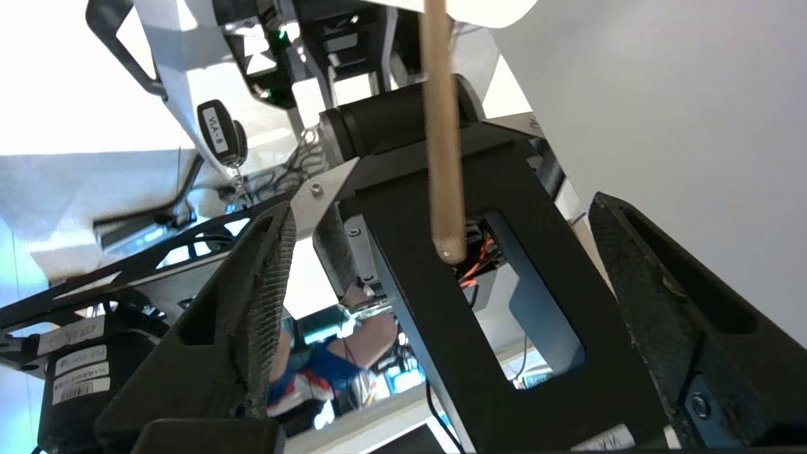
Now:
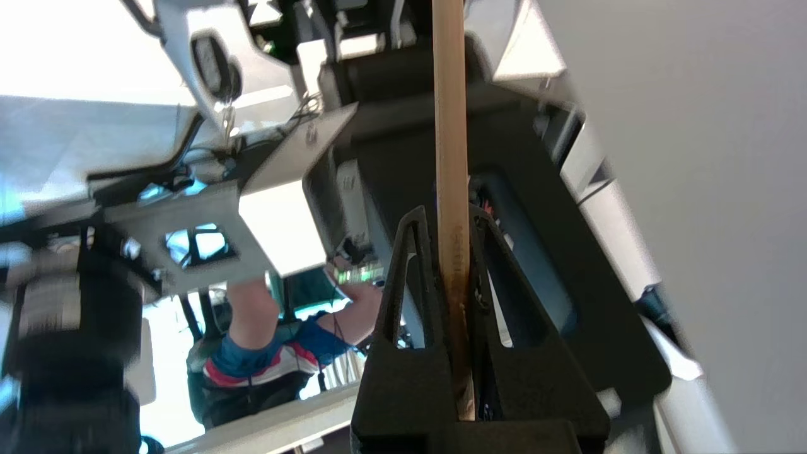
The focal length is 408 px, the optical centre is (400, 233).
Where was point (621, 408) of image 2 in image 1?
[634, 441]
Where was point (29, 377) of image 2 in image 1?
[64, 447]
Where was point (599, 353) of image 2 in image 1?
[608, 386]
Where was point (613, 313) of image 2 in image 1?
[618, 345]
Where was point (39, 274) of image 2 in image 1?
[67, 345]
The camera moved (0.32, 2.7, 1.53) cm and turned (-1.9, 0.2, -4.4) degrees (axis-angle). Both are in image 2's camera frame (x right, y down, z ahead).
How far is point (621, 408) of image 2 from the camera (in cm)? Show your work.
Match in image 1: (634, 441)
Lens distortion: small
Without the rotation = (634, 441) rotated by (1.9, -0.2, 4.4) degrees = (612, 441)
Disparity in y = 441 − 408 = 33 px
Pixels from centre = 441 − 233 = 208 px
Depth = (focal length × move down − pixels from centre × move ahead) / disparity = (408 × 2.7 − 208 × 1.53) / 33 = (1101.6 − 318.24) / 33 = 783.36 / 33 = 23.7 cm
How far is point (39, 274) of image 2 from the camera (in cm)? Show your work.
Match in image 1: (67, 345)
Lens distortion: small
Without the rotation = (67, 345) rotated by (1.9, -0.2, 4.4) degrees = (60, 305)
Disparity in y = 305 − 274 = 31 px
Pixels from centre = 305 − 233 = 72 px
Depth = (focal length × move down − pixels from centre × move ahead) / disparity = (408 × 2.7 − 72 × 1.53) / 31 = (1101.6 − 110.16) / 31 = 991.44 / 31 = 32.0 cm
